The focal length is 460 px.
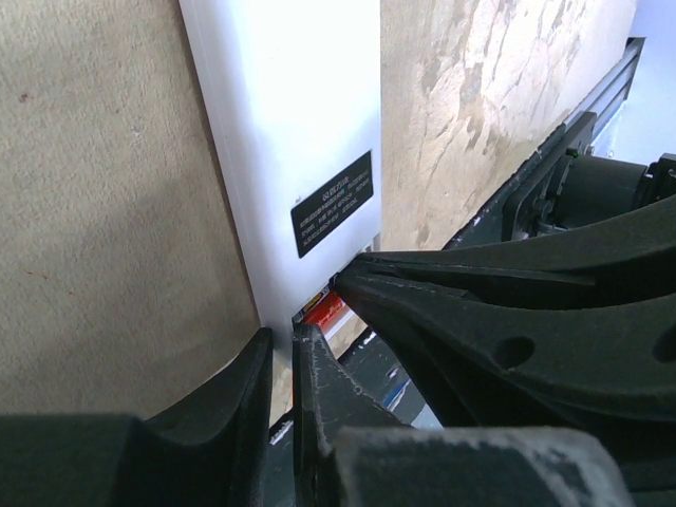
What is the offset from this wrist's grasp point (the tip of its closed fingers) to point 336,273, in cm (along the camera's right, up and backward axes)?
(1.5, 1.9, -0.4)

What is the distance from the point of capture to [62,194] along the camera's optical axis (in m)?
0.087

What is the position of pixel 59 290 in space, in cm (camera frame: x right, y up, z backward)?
(-5.9, -0.8, -9.3)

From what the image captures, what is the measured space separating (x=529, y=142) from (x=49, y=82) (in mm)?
329

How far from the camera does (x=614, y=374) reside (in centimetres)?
7.0

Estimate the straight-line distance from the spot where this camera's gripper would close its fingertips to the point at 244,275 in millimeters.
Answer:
25

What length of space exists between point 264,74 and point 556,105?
33.6 cm

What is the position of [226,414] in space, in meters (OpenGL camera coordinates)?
(-0.019, -0.028, -0.077)

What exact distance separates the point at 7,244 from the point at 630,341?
110 mm

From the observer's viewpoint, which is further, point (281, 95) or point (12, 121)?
point (281, 95)

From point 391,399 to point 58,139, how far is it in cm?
22.8

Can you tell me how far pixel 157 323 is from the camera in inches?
4.59

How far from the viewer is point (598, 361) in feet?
0.246

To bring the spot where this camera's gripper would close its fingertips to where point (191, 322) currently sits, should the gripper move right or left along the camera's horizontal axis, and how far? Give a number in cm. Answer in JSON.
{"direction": "left", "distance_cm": 2.6}

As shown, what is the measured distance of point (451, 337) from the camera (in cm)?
10.8

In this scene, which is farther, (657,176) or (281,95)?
(657,176)

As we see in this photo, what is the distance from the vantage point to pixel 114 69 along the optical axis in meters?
0.088

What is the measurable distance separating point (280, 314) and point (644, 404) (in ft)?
0.309

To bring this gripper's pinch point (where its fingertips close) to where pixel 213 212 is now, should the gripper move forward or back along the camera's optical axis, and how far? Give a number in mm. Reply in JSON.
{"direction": "back", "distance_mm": 28}

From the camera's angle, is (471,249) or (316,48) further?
(471,249)

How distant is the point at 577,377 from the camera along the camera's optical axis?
2.98 inches

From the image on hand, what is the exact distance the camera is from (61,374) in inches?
3.89

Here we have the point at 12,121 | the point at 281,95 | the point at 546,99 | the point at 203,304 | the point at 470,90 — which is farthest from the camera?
the point at 546,99

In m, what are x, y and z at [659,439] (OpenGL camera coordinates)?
(0.045, -0.026, -0.066)

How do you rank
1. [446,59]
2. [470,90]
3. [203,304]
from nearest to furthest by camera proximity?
[203,304] → [446,59] → [470,90]

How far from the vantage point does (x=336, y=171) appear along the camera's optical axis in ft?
0.417

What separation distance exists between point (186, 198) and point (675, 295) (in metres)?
0.100
